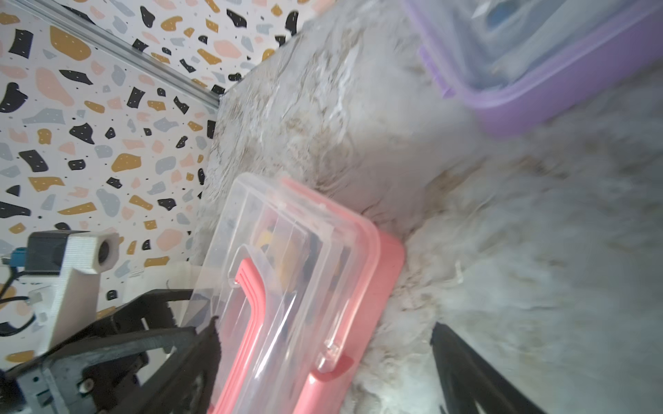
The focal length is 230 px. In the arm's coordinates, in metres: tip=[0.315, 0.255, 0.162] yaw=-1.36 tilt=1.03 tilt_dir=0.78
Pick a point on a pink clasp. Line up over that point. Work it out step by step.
Pink clasp: at (328, 370)
Going straight down, the gripper lands at: (443, 316)
Error right in the picture ≈ -0.061 m
Error up in the picture ≈ -0.034 m
Picture right, in the arm's axes = (cos(yaw), sin(yaw)) = (cos(-1.36), sin(-1.36)) = (0.209, -0.978)
Picture up, in the arm's axes = (-sin(yaw), cos(yaw)) = (0.978, 0.209)
Move = error right × picture right + error up × picture up = -0.061 × (0.209, -0.978) + (-0.034) × (0.978, 0.209) = (-0.046, 0.053) m
Target = tip + move = (0.315, 0.255) + (-0.046, 0.053) = (0.269, 0.308) m
Distance to move = √((-0.046)² + 0.053²) = 0.070 m
Lined up before moving (within 0.02 m)? 0.070 ≥ 0.02, so no
